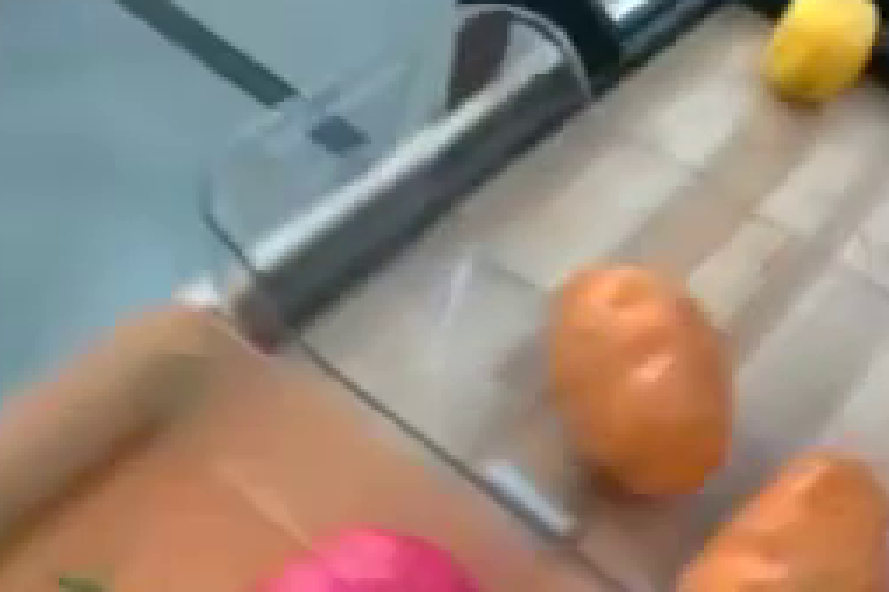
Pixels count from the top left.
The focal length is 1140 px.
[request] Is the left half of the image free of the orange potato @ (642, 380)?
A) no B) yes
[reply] B
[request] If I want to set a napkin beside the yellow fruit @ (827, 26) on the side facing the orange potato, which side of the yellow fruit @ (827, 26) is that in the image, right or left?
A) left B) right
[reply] A
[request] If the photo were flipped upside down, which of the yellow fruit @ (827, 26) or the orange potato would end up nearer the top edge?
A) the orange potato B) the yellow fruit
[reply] A
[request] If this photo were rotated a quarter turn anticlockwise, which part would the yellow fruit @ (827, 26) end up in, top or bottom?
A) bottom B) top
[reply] B
